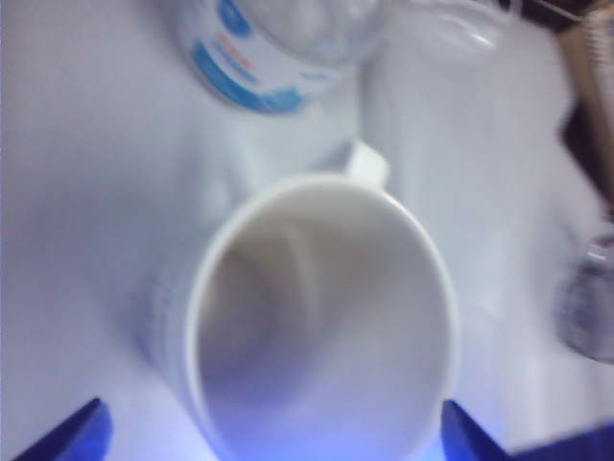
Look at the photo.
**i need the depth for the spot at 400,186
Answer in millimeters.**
290 mm from the camera.

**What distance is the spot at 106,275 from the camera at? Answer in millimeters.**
198 mm or so.

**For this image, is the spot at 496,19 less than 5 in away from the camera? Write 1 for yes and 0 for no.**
0

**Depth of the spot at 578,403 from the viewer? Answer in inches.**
13.8 in, roughly.

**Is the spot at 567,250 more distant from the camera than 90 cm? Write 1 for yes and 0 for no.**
0

